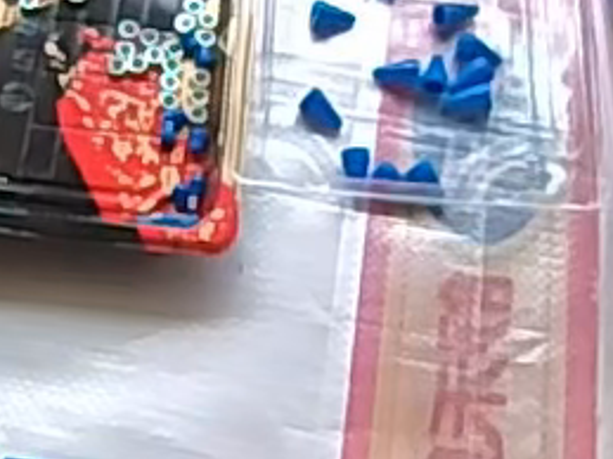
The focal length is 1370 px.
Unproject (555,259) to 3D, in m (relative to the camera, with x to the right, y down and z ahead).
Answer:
(0.079, 0.009, 0.457)

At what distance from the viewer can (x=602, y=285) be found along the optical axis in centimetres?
45.6

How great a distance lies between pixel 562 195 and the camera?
18.35 inches

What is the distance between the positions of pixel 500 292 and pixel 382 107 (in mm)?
76

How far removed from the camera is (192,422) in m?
0.42

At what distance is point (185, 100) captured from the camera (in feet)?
1.53

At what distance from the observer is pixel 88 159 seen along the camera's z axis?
0.46 m

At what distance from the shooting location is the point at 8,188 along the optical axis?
44.9 cm

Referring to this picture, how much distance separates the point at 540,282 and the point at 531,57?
0.09m

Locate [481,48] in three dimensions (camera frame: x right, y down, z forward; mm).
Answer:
(60, -63, 485)

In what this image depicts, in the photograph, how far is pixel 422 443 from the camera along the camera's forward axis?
426 millimetres

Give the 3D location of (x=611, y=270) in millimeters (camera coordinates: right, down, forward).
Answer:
(96, 12, 458)

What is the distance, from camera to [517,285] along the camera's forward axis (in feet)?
1.48

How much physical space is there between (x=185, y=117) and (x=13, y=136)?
59 mm

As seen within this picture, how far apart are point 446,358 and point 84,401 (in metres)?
0.11

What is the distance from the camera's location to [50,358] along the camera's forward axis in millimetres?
428
